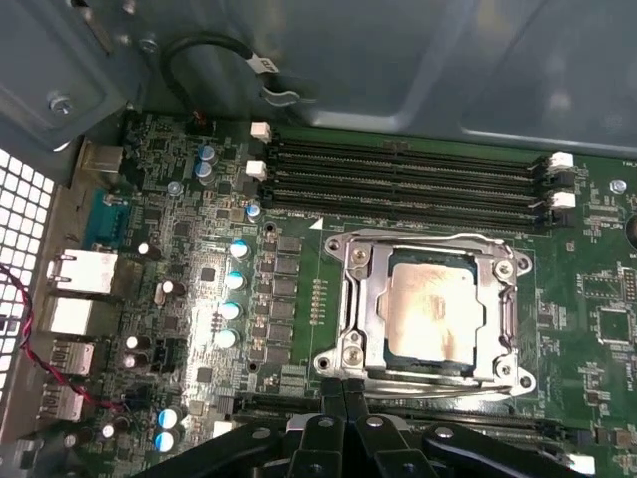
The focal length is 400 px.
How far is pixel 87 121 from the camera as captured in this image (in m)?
0.149

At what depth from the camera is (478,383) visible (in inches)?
7.04

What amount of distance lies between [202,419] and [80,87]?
0.463ft

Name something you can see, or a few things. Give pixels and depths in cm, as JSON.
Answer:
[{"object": "cpu cover", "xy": [356, 299], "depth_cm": 18.4}]

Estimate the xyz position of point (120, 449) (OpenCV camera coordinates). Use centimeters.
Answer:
(-8.6, 9.2, 17.0)

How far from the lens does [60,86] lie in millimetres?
130

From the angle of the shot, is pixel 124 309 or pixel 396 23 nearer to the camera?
pixel 396 23

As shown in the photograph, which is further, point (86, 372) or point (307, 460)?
point (86, 372)

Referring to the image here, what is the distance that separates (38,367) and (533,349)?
0.707ft

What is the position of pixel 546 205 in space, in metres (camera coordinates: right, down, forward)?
(0.109, -0.016, 0.190)

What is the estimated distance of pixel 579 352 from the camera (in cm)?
18.7

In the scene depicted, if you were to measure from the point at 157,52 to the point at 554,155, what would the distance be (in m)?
0.186

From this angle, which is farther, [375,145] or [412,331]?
[375,145]

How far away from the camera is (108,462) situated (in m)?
0.169

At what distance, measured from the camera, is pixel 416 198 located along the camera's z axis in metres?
0.199

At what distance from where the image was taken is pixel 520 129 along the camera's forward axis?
19.8cm

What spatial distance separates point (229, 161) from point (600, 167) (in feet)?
0.641

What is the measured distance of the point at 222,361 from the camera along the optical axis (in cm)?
18.0
